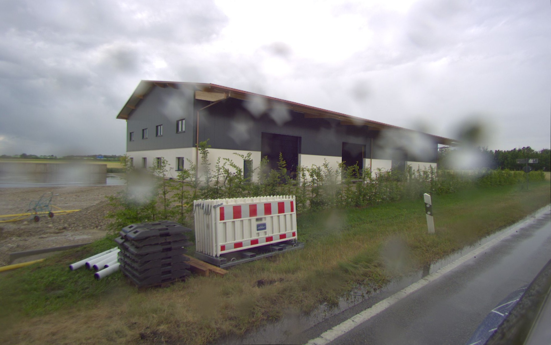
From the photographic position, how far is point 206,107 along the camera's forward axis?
989 inches

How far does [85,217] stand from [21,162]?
115ft

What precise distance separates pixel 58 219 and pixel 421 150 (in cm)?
5761

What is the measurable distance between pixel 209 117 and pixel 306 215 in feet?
59.5

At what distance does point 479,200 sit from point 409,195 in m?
3.77

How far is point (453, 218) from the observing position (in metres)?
8.52

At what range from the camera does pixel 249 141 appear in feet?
92.7

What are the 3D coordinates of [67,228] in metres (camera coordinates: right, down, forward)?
(-6.32, 1.78, 8.82)

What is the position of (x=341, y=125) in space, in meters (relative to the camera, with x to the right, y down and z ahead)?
(9.36, -5.59, 38.11)

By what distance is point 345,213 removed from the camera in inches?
417

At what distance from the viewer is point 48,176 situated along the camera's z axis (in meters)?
36.1

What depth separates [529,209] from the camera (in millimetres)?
10222

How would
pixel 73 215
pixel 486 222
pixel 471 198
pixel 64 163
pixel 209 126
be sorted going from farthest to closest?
pixel 64 163 → pixel 209 126 → pixel 471 198 → pixel 73 215 → pixel 486 222

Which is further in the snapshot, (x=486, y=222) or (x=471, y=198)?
(x=471, y=198)

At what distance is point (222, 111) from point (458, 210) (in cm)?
2026

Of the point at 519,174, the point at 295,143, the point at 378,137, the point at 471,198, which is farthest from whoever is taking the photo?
the point at 295,143

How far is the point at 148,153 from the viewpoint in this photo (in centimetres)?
3335

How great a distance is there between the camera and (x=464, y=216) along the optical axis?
29.3 ft

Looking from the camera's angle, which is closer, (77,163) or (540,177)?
(77,163)

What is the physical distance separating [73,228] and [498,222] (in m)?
12.3

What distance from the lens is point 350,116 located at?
30.9 meters

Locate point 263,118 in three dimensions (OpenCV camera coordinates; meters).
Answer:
(-0.88, -4.97, 29.30)

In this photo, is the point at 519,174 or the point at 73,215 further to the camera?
the point at 519,174
